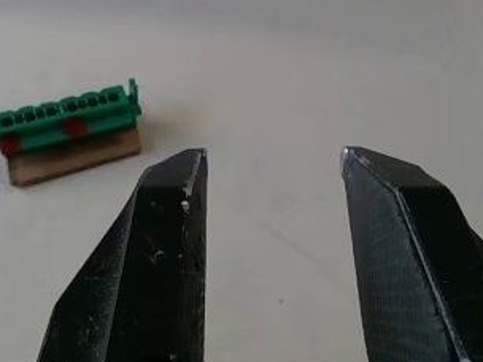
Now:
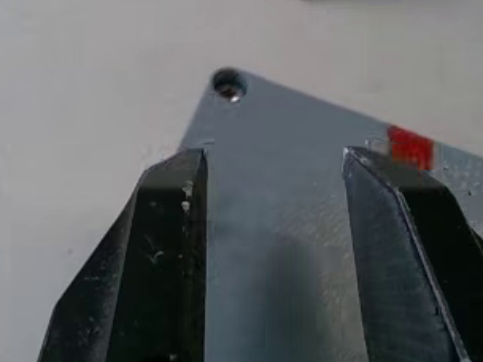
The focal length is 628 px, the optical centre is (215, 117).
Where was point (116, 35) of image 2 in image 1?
out of view
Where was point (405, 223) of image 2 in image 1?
on the gripper
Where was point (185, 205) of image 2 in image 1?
on the gripper
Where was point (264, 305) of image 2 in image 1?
out of view
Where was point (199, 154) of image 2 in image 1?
on the gripper
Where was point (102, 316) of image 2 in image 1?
on the gripper
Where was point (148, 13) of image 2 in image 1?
out of view
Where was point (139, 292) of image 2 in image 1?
on the gripper
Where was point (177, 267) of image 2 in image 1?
on the gripper
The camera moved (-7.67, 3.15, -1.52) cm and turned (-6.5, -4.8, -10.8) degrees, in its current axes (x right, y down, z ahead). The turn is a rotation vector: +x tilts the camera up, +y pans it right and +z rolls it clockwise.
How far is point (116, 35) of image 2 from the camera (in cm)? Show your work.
Same point in image 1: out of view, so can't triangulate
Estimated depth: about 20.1 cm
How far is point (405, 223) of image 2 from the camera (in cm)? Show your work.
Same point in image 1: it moves with the camera, so can't triangulate
Estimated depth: about 7.4 cm
